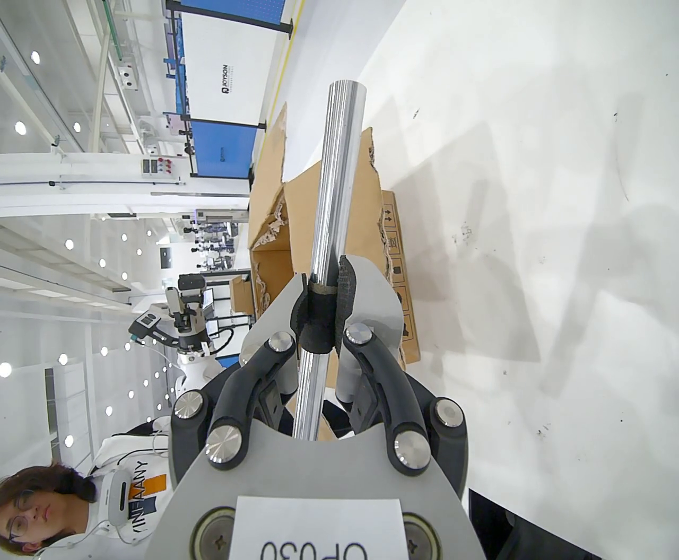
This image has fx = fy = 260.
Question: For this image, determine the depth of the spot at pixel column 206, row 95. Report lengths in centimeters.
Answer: approx. 300.4 centimeters

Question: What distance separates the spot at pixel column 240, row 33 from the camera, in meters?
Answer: approx. 2.396 meters

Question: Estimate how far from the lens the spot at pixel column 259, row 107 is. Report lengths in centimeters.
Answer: approx. 328.6 centimeters

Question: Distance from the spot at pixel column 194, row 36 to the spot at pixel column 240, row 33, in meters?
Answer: approx. 0.442 meters

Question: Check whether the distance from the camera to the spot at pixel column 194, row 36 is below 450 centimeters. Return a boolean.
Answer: true

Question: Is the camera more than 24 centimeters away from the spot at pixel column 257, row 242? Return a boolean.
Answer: true

